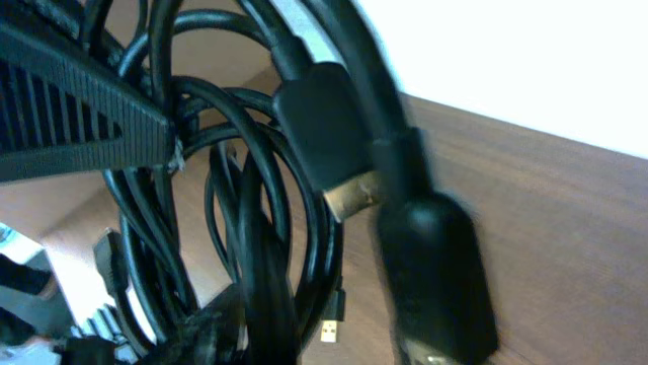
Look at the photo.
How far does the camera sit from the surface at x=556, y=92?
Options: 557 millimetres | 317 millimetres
557 millimetres
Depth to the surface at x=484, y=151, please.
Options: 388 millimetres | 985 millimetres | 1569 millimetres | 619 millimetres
619 millimetres
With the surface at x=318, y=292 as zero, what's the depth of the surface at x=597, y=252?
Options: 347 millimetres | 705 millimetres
347 millimetres
